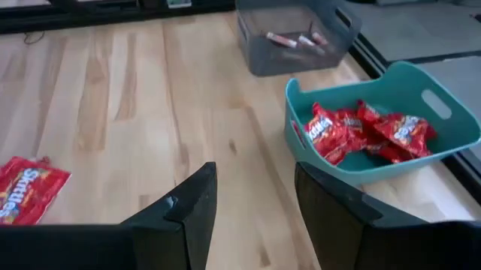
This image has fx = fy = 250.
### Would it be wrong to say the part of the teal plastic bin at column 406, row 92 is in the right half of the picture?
No

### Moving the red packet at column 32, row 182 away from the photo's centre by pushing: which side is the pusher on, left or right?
Right

